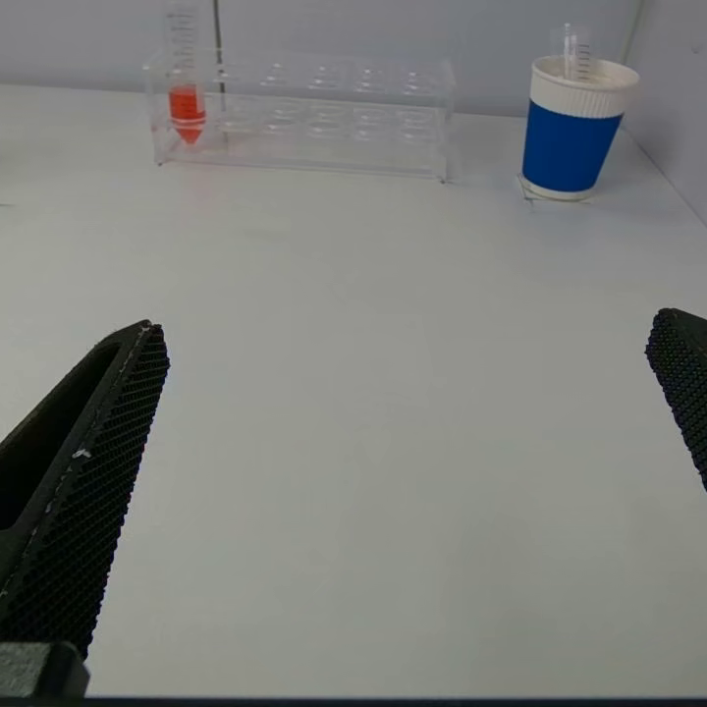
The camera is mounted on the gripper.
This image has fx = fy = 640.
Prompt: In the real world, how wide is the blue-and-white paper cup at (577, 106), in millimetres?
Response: About 64 mm across.

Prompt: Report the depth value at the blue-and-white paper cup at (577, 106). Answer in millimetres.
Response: 448 mm, roughly.

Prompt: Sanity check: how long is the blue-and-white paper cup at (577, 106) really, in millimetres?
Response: About 90 mm.

